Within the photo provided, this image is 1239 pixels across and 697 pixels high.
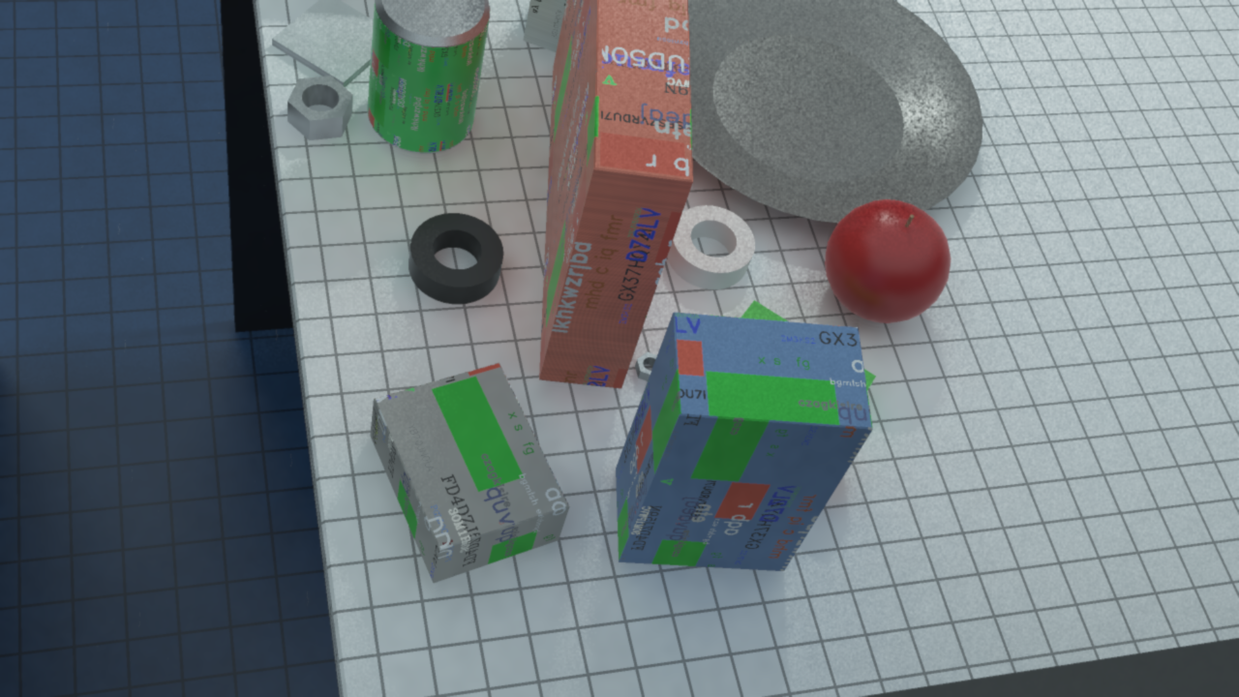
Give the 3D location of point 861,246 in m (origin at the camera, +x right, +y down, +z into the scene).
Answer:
(0.156, -0.066, 0.973)

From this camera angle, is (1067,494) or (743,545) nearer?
(743,545)

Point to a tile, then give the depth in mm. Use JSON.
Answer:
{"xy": [329, 40], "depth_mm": 1068}

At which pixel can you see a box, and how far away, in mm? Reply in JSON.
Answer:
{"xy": [468, 471], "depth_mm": 852}

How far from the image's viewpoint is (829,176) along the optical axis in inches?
42.80

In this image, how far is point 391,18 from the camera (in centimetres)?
94.7

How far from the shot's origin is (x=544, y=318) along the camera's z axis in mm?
956

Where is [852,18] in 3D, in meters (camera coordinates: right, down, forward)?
(0.182, -0.258, 1.174)

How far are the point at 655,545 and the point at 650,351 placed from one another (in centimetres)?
15.5

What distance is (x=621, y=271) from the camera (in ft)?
2.80

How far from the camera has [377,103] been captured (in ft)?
3.31

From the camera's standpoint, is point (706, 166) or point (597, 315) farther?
point (706, 166)

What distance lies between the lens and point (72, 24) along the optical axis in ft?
7.32

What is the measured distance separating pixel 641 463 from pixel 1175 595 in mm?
365

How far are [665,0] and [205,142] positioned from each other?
143.4cm

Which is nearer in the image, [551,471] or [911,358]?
[551,471]

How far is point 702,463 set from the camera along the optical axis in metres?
0.79

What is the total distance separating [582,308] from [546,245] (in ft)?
0.42

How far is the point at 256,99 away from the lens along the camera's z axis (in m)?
1.63
